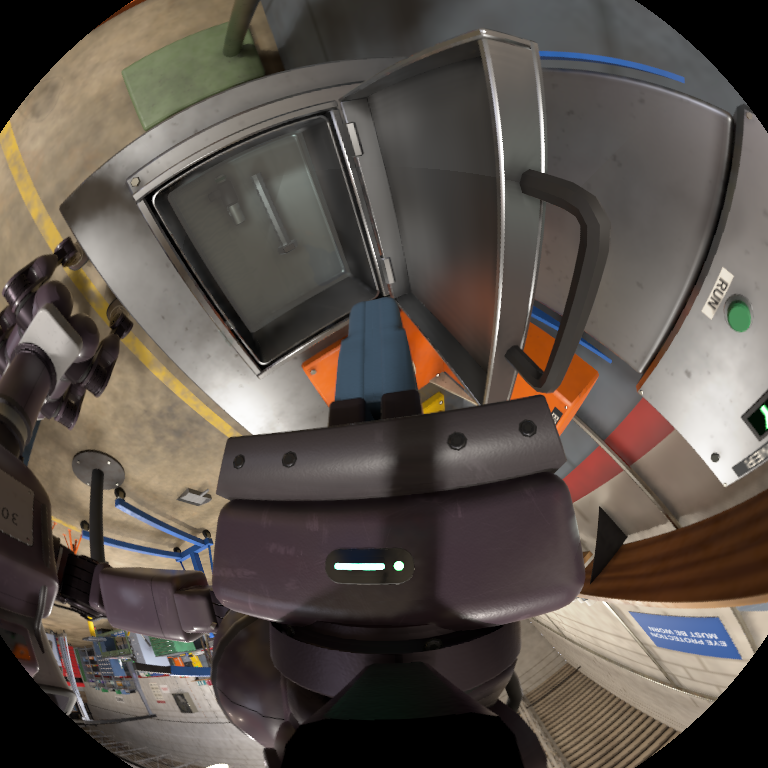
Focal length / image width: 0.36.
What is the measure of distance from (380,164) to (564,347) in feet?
0.839

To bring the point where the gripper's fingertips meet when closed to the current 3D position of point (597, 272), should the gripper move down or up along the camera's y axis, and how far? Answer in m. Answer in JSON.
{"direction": "up", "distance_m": 0.020}

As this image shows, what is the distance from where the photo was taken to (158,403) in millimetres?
1212

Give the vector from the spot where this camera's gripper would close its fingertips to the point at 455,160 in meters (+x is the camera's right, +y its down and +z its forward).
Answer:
(0.049, -0.124, 0.009)

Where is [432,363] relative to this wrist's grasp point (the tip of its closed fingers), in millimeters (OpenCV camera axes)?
(135, -31, 626)

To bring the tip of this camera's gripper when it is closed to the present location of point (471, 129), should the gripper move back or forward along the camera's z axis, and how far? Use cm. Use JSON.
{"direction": "back", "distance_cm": 2.2}

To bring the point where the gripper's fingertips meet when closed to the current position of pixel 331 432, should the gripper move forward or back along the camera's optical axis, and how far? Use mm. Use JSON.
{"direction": "back", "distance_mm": 58}

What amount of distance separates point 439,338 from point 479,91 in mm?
247

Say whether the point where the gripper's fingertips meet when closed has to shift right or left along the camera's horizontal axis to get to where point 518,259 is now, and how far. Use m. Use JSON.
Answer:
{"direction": "right", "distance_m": 0.072}

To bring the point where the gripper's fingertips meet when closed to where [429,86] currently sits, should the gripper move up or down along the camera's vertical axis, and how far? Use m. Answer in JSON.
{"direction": "up", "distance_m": 0.169}

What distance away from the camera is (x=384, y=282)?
0.347 metres

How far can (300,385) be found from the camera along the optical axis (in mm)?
578

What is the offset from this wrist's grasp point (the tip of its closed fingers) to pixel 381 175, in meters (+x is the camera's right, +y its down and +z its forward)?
(-0.002, -0.197, 0.108)

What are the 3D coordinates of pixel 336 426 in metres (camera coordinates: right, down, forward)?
(-0.013, 0.011, 0.072)

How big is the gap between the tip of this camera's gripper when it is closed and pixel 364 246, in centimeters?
22.5

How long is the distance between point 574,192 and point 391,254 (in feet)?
0.875

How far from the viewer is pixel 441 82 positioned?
0.305 ft

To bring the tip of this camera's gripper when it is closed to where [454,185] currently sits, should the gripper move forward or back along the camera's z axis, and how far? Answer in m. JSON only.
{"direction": "forward", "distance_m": 0.028}

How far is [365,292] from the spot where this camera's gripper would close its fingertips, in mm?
265

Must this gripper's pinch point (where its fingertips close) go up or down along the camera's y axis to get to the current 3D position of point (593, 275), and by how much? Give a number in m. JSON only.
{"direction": "up", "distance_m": 0.019}
